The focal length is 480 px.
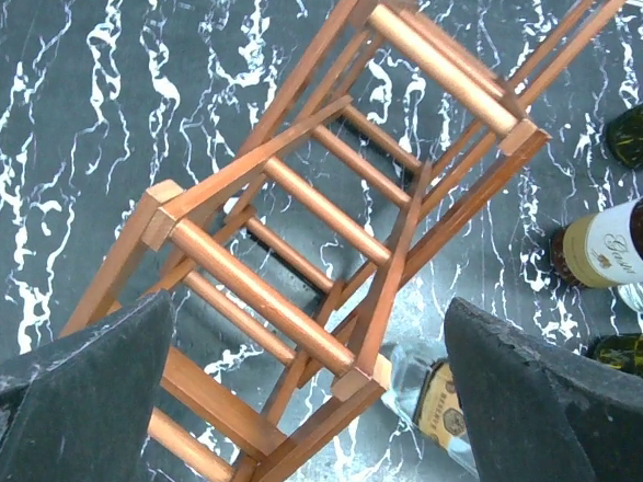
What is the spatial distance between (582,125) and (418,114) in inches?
8.22

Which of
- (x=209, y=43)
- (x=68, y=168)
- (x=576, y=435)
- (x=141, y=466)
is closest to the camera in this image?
(x=576, y=435)

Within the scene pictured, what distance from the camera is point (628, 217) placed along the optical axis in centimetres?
41.6

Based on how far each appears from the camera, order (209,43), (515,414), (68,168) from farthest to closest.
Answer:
(209,43) → (68,168) → (515,414)

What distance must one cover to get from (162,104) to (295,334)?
33.0 cm

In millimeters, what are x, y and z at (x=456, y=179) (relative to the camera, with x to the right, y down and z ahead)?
(103, -48, 365)

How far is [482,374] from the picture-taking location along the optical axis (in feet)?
0.374

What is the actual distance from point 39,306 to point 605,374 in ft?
1.358

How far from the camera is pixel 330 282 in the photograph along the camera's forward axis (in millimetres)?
440

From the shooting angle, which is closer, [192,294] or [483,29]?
[192,294]

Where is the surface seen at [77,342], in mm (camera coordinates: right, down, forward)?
(-51, 21, 98)

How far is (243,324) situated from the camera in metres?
0.340

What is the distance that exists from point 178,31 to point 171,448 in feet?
1.289

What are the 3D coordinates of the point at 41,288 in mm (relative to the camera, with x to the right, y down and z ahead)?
(-234, 40, 388)

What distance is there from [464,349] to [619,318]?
484 millimetres

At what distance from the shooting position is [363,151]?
0.485 meters

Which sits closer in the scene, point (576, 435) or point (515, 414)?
point (576, 435)

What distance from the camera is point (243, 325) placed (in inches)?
13.37

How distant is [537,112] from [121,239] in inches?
19.84

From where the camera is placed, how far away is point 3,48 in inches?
16.63

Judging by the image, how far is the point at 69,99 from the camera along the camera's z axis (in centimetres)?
42.7

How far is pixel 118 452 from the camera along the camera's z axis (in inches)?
4.14
